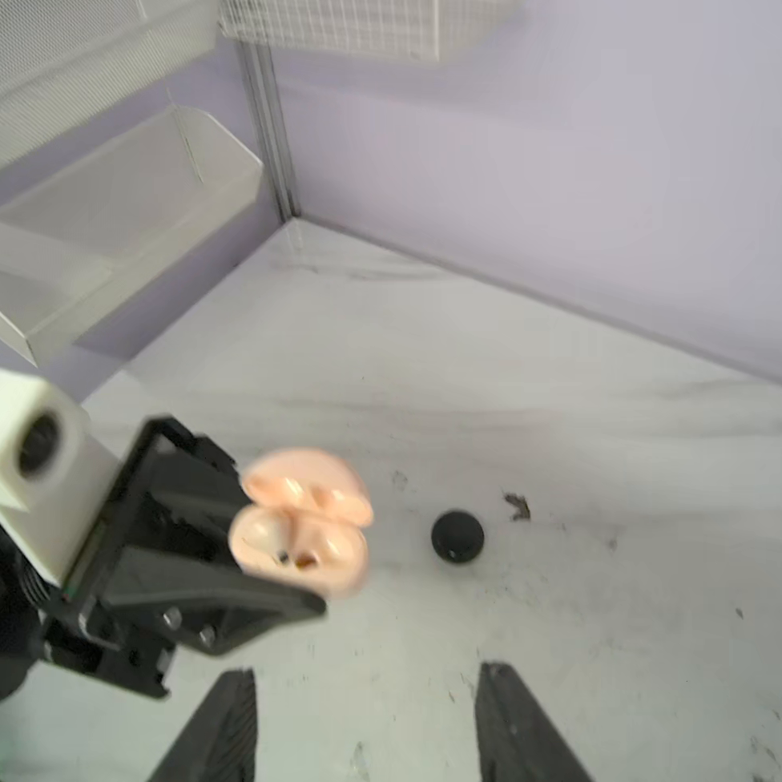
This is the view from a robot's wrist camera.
### From the jaws, how far left or right is the pale pink charging case at (298, 539), in cm?
2.3 left

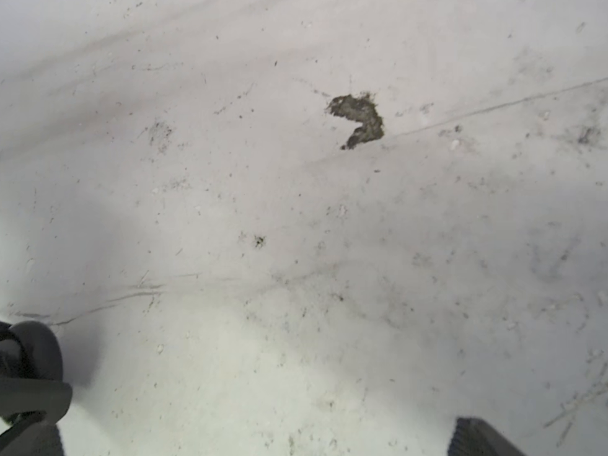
### From the jaws, how far left or right is the small dark scrap at (355, 108), in cm?
4.9 right

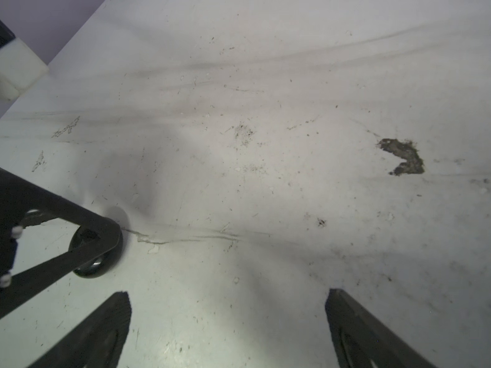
### From the jaws, how far left or right is the small dark scrap at (402, 150), in cm?
12.7 right

